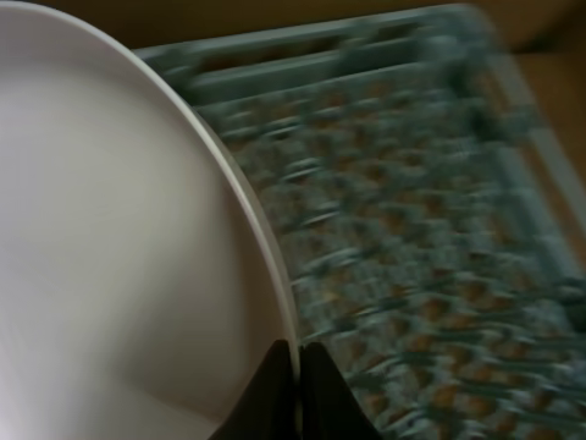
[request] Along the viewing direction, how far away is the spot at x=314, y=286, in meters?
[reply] 0.387 m
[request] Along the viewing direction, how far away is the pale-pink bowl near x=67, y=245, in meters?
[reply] 0.126 m
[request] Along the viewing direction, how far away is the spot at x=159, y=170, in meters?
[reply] 0.112 m
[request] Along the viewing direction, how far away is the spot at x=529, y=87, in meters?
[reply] 0.557 m
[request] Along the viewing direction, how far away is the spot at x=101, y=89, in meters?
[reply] 0.111 m
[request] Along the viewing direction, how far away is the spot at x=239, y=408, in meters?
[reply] 0.063 m
